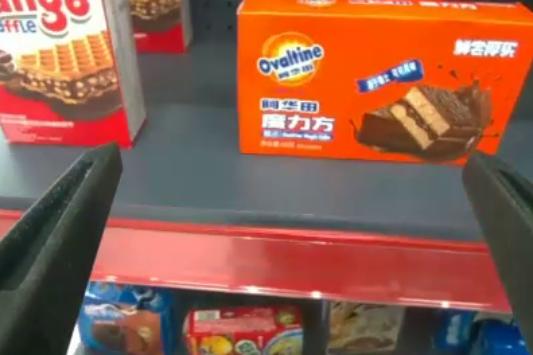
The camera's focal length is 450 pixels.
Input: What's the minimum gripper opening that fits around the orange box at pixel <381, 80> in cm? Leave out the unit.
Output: 9.9
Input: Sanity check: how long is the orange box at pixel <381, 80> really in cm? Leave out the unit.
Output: 16.6
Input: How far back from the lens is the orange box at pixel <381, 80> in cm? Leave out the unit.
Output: 26.3
